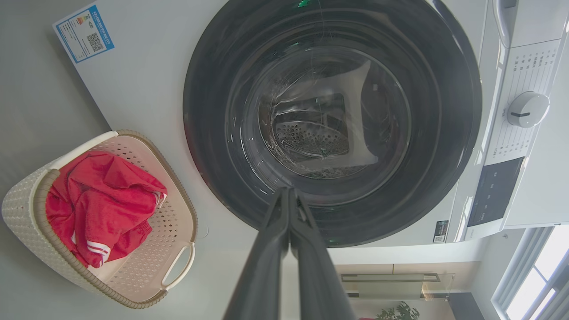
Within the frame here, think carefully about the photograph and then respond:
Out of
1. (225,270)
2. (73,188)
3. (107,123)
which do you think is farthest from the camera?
(225,270)

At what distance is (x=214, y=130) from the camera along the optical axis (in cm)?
36.4

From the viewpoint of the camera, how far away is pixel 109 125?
41.6 cm

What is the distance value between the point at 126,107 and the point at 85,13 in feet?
0.514

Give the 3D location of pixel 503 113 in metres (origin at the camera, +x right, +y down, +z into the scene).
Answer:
(0.308, -0.062, 0.295)

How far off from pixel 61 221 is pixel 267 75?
0.382 meters

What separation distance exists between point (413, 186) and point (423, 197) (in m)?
0.024

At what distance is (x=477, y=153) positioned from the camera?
325mm

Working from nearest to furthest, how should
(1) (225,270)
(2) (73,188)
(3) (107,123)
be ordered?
(2) (73,188), (3) (107,123), (1) (225,270)

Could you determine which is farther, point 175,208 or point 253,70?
point 175,208

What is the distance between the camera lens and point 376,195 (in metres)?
0.401

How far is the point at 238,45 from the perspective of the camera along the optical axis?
30.2 centimetres

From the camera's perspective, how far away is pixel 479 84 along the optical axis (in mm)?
277

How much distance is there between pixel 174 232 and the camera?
46.3 cm

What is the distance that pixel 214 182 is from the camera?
402 millimetres

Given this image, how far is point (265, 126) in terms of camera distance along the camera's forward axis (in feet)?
1.382

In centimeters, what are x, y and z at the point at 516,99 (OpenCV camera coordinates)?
(31.7, -8.0, 28.4)

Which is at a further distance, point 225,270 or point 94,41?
point 225,270

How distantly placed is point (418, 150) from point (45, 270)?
0.620 metres

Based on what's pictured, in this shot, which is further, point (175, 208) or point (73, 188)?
point (175, 208)

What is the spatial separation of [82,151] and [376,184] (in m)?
0.453

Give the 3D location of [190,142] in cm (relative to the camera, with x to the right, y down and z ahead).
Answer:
(-16.3, -2.6, 37.2)

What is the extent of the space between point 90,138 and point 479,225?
74.9 cm
